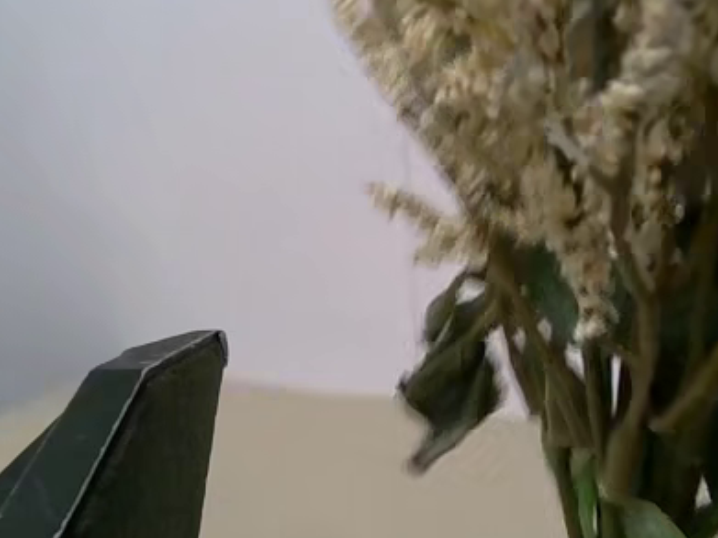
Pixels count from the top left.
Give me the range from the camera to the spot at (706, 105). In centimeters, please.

Depth: 7.2 centimeters.

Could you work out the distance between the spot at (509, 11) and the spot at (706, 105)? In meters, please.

They're about 0.022 meters apart.

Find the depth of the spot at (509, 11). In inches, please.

I'd say 2.9 inches.

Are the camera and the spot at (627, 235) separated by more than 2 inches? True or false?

true

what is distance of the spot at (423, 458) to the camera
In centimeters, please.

Looks like 12.3 centimeters.

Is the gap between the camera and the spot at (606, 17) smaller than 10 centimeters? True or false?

true

